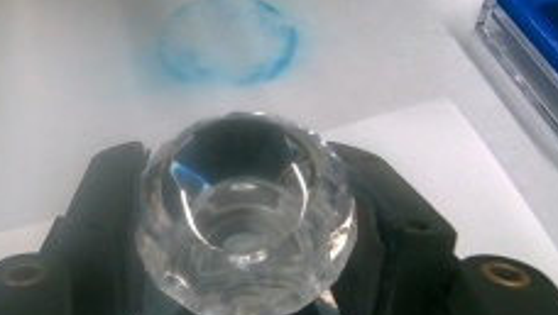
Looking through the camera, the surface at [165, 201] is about 69 millimeters away.
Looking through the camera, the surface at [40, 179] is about 157 millimeters away.
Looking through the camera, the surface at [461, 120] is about 167 millimeters away.
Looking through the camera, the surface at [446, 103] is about 171 millimeters away.
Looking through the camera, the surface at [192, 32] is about 190 millimeters away.
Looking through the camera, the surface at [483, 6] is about 181 millimeters away.
